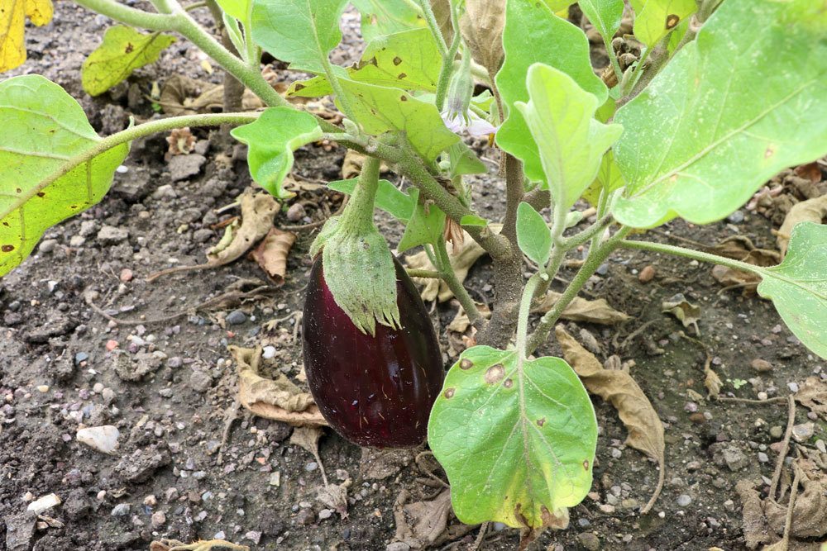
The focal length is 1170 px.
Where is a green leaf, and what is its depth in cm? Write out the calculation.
Pixel: (513, 439)
Edge pixels: (482, 346), (542, 526)
Size in the image = sqrt((542 - 482)^2 + (526 - 346)^2) = 190 px
Real size: about 11.3 cm
Distance from the camera = focal length * real size / size in the image = 1170 * 11.3 / 190 = 69.6 cm
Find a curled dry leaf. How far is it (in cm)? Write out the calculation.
Pixel: (621, 401)
Edge pixels: (561, 325), (664, 474)
Size in the image = sqrt((664 - 561)^2 + (474 - 325)^2) = 181 px
Real size: about 14.0 cm
Distance from the camera = focal length * real size / size in the image = 1170 * 14.0 / 181 = 90.5 cm
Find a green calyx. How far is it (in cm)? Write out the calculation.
Pixel: (360, 259)
Edge pixels: (365, 160), (366, 332)
Size in the image = sqrt((366 - 365)^2 + (332 - 160)^2) = 172 px
Real size: about 10.9 cm
Distance from the camera = focal length * real size / size in the image = 1170 * 10.9 / 172 = 74.1 cm
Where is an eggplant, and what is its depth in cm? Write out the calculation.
Pixel: (371, 367)
Edge pixels: (318, 256), (411, 446)
Size in the image = sqrt((411 - 318)^2 + (446 - 256)^2) = 212 px
Real size: about 14.1 cm
Distance from the camera = focal length * real size / size in the image = 1170 * 14.1 / 212 = 77.8 cm
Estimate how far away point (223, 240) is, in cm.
104.9
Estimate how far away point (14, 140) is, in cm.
69.3
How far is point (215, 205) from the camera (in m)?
1.098
